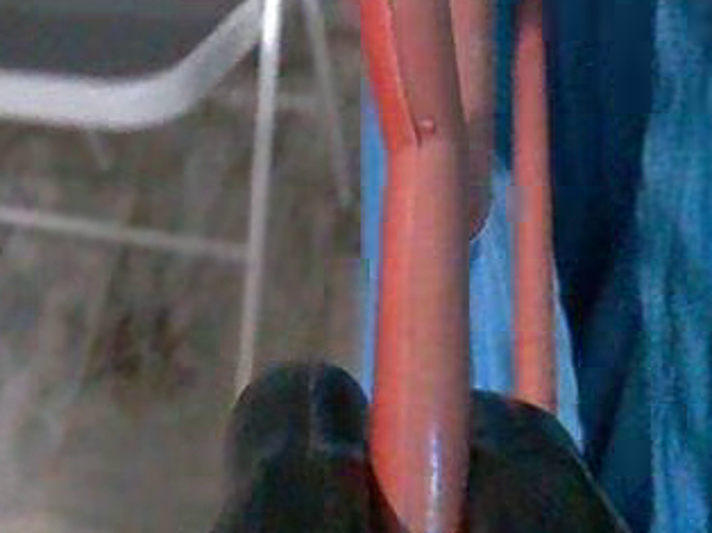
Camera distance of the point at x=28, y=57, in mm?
857 mm

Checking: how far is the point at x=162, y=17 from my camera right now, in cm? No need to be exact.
90 cm

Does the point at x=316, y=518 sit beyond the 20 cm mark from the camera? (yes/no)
no

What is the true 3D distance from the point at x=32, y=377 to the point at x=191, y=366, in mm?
189 mm

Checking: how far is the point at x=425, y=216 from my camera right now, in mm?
82 mm

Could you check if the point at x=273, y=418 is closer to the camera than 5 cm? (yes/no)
no

